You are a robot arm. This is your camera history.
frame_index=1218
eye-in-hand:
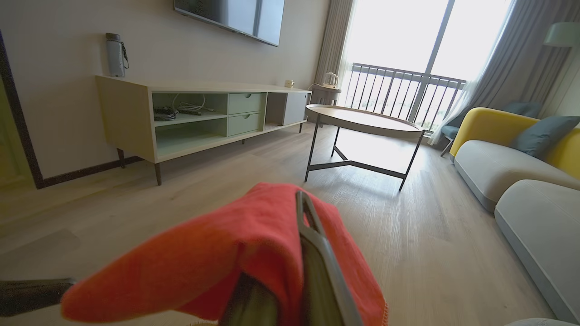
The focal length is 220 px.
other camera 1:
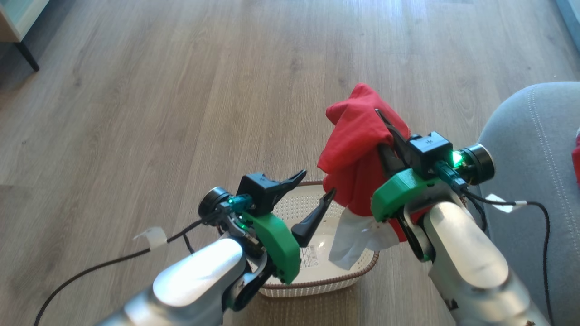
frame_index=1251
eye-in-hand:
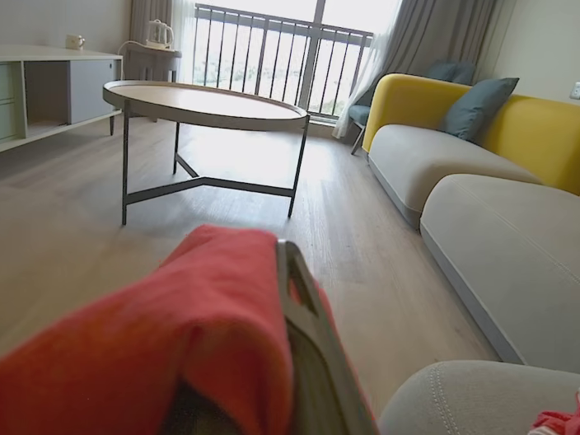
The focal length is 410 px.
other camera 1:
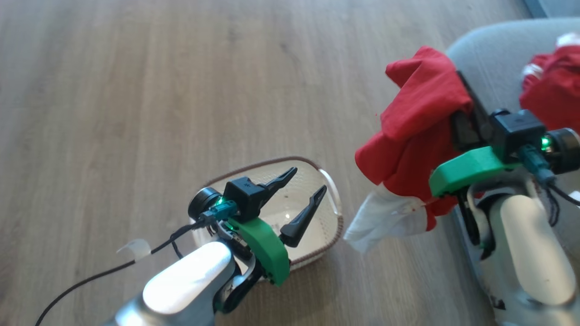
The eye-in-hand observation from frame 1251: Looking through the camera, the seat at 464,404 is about 1.5ft away.
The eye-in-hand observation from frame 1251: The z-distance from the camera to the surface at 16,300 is 3.2ft.
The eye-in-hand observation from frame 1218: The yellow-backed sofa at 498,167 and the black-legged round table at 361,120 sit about 3.4ft from each other.
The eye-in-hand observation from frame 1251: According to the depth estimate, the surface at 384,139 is 8.4ft from the camera.
